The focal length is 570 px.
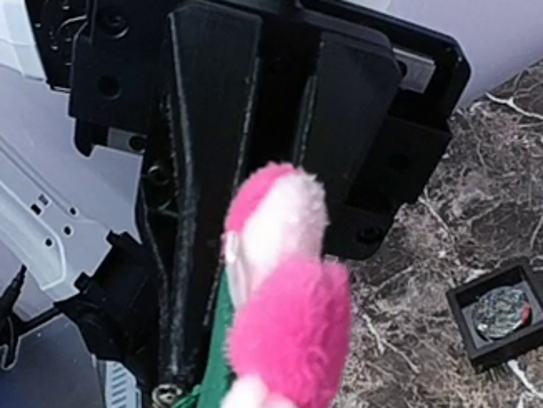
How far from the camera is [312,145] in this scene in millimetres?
108

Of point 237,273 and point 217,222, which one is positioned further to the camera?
point 217,222

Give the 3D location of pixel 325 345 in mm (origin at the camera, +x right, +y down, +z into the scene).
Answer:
(5, 14, 55)

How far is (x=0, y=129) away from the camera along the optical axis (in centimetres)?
57.0

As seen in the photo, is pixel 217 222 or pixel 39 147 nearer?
pixel 217 222

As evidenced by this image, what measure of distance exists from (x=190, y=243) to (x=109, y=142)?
0.079m

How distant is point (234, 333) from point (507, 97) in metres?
0.612

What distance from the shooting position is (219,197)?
0.097 m

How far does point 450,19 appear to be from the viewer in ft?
2.004

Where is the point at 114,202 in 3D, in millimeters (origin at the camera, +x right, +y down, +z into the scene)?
(-182, -1, 643)

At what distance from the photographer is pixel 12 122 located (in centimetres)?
57.2

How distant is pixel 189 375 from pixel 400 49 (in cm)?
9.9

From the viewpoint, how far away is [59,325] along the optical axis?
68.4cm

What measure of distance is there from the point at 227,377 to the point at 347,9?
98 millimetres

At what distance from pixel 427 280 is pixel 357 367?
0.312ft

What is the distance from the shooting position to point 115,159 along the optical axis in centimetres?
61.9

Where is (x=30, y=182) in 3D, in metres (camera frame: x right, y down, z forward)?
(-0.181, -0.015, 0.404)

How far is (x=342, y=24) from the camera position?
12.5 cm

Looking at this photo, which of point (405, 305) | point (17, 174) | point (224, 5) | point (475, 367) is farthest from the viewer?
point (405, 305)

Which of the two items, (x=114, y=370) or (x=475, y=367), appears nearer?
(x=475, y=367)

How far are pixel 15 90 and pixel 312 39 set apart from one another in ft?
1.721

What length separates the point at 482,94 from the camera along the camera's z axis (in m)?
0.656

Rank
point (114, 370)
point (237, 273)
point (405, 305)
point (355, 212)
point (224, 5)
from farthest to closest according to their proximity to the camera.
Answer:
1. point (114, 370)
2. point (405, 305)
3. point (355, 212)
4. point (224, 5)
5. point (237, 273)
